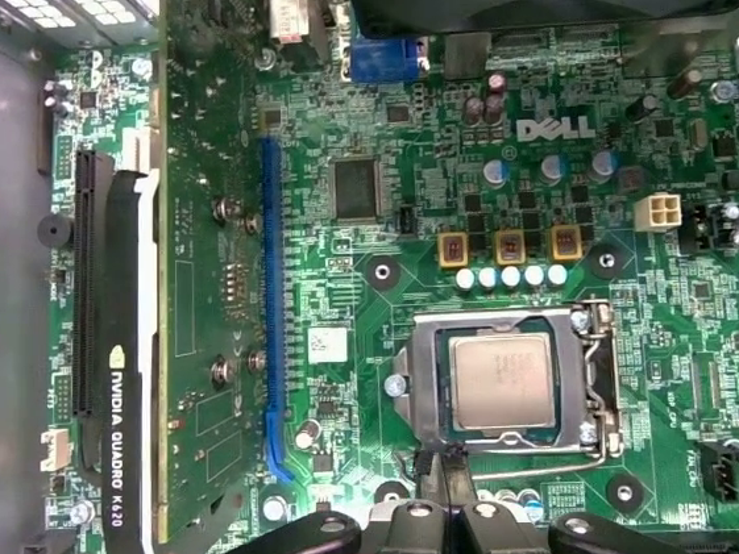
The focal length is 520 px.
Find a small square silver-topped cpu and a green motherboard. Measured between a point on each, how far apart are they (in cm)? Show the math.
Small square silver-topped cpu: pixel (502, 382), depth: about 16.7 cm
Green motherboard: pixel (422, 132), depth: about 18.2 cm
Gap across the image: about 8.7 cm
Depth gap = 18.2 - 16.7 = 1.5 cm
Total distance = sqrt(gap across the image^2 + depth gap^2) = sqrt(8.7^2 + 1.5^2) = 8.8 cm
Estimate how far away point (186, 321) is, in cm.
11.5
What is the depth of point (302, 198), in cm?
18.2
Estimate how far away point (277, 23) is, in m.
0.162
